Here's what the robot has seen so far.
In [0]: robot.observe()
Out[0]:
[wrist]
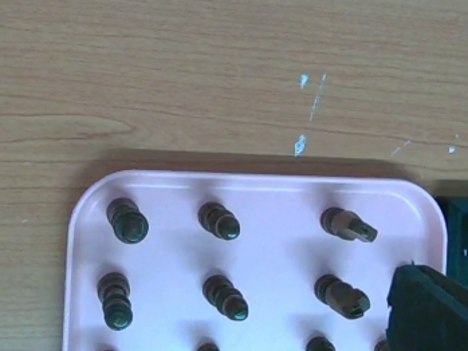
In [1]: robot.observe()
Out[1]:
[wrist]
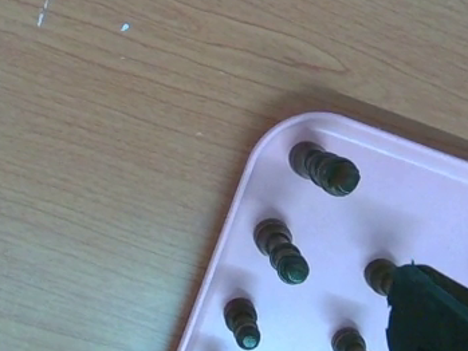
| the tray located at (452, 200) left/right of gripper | right |
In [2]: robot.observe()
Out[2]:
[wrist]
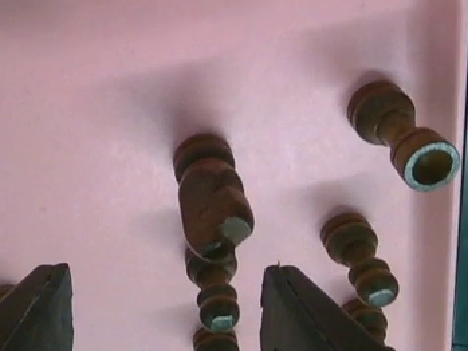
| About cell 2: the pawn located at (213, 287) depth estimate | 15 centimetres |
